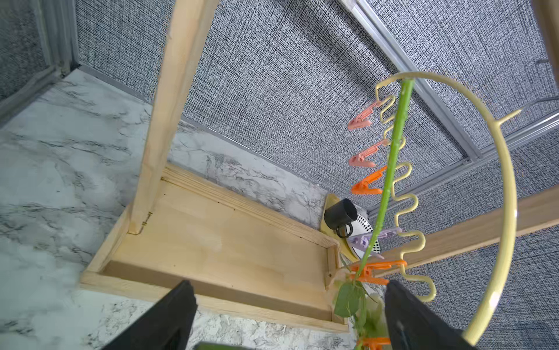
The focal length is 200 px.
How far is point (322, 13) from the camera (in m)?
0.431
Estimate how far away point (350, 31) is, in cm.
45.7
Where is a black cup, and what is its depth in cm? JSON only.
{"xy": [340, 214], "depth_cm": 67.5}
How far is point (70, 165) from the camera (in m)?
0.363
